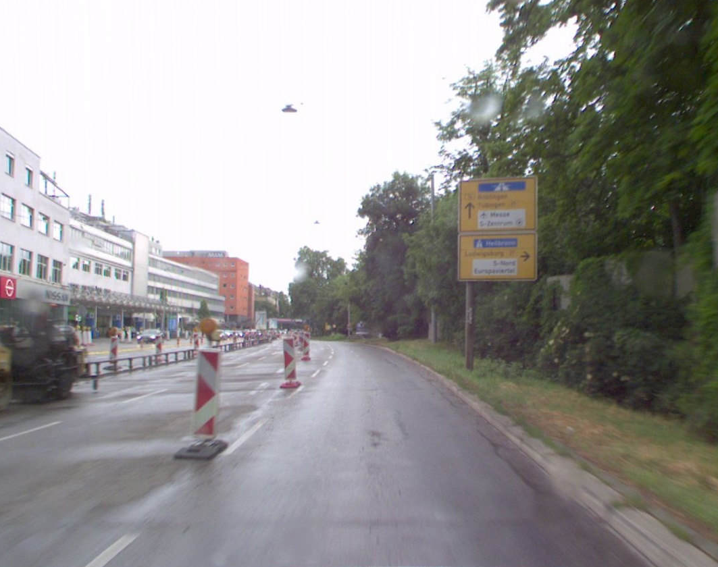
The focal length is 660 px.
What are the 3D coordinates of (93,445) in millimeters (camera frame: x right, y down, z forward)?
(-3433, 2107, 8548)

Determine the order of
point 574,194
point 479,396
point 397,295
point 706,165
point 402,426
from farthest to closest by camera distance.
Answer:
point 397,295, point 574,194, point 479,396, point 402,426, point 706,165

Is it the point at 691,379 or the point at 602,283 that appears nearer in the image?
the point at 691,379

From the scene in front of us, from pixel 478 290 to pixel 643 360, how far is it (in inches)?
591

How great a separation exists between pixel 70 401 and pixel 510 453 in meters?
10.6

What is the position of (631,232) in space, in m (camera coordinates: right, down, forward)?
(9.21, -1.66, 21.87)

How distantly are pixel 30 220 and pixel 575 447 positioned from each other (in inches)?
2418

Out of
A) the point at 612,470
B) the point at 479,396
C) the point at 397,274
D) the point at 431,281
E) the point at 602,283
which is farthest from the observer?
the point at 397,274

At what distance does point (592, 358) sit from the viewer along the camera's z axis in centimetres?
1472

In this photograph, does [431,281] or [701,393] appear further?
[431,281]

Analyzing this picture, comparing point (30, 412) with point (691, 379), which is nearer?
point (691, 379)

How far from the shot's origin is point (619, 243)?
24040 mm

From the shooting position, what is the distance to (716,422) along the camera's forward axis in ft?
28.2

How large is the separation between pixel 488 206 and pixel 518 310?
24.4ft

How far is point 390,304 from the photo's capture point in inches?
2245

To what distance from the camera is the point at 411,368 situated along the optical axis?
22.8 m

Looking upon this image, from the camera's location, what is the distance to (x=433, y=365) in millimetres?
21192

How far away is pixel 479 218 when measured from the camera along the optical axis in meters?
19.6

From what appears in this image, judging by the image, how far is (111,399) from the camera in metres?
14.4

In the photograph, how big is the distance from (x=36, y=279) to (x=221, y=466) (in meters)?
59.8

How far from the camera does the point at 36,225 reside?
198 ft

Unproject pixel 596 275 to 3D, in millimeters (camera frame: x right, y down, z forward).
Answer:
(6396, -198, 17363)

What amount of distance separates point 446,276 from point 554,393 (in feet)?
75.3
